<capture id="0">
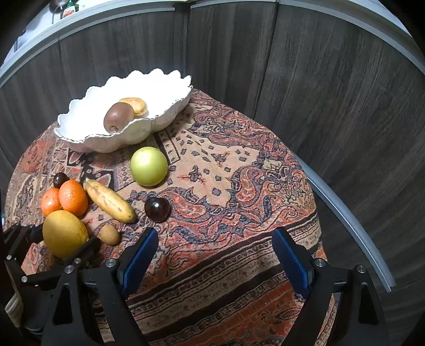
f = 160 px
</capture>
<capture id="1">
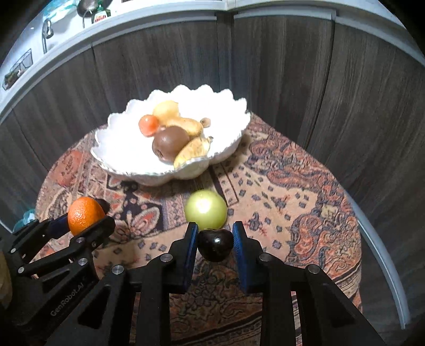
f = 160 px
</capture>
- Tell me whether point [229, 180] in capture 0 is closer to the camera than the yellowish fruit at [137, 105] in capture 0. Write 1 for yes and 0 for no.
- 1
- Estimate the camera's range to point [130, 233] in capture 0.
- 15.8 centimeters
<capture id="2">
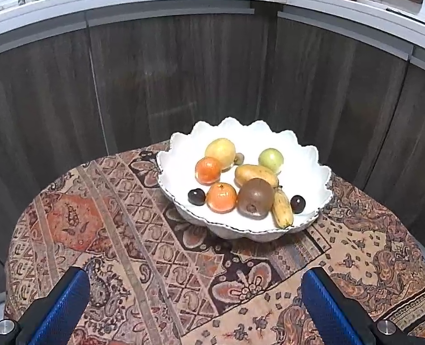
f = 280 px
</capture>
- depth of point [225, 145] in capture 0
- 24.9 centimeters
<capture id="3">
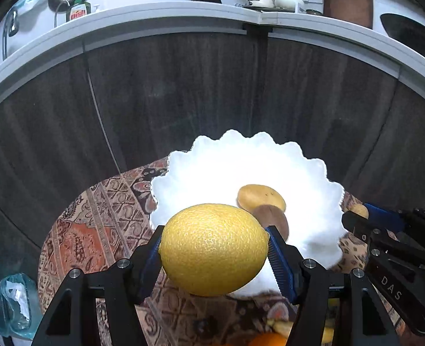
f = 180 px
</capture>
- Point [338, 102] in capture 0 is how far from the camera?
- 19.0 centimeters
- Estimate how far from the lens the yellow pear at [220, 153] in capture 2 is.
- 48.9 centimeters
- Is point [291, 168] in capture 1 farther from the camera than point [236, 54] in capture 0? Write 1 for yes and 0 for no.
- 0
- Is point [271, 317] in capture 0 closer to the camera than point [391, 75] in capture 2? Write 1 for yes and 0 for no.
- 1
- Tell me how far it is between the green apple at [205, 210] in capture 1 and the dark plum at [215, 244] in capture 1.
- 6.3 centimeters
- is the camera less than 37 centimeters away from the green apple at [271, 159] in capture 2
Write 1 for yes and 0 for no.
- 0
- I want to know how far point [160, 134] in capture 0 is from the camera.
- 26.0 centimeters
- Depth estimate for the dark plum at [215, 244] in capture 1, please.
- 10.7 centimeters
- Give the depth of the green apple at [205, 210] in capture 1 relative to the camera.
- 16.8 centimeters
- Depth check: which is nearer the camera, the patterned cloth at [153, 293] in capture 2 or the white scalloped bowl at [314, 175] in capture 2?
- the patterned cloth
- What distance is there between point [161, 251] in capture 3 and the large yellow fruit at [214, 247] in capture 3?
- 2.9 centimeters
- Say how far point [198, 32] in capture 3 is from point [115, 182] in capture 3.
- 37.5 centimeters
